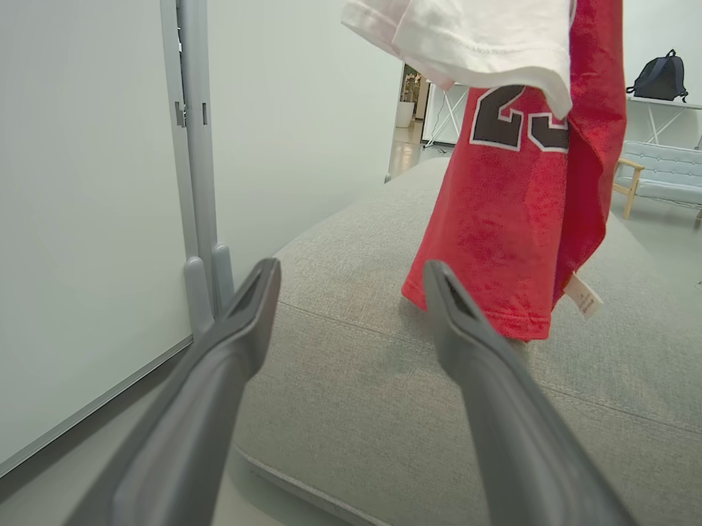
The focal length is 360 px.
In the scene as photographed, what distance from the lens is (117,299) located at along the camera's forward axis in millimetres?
516

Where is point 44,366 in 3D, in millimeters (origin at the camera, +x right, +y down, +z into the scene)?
(-397, 135, 441)

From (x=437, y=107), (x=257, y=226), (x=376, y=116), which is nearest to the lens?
(x=257, y=226)

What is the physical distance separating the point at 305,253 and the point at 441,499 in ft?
0.949

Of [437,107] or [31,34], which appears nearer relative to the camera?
[31,34]

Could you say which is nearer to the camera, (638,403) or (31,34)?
(638,403)

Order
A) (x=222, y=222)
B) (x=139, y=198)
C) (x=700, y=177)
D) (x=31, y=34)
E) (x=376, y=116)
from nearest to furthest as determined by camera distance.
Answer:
(x=31, y=34) < (x=139, y=198) < (x=222, y=222) < (x=376, y=116) < (x=700, y=177)

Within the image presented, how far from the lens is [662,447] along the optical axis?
0.879 ft

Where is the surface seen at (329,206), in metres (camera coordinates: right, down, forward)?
(-0.064, -0.173, 1.078)

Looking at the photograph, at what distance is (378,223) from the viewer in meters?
0.512

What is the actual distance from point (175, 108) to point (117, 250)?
0.758 feet

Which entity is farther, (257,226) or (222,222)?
(257,226)

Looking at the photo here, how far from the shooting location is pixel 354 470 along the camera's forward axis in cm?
36.4

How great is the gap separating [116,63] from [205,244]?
31.8 centimetres

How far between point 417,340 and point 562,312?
0.145 meters

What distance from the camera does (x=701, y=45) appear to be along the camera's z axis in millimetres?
2672

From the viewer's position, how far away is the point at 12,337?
39.7 centimetres

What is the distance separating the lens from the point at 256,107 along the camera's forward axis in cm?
67.8

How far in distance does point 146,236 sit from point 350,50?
2.450 feet

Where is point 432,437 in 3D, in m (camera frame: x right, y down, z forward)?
(0.071, 0.152, 0.315)

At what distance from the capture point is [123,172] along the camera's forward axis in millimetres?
475

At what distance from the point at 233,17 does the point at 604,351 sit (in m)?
0.691

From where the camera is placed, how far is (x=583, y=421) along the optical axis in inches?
11.13
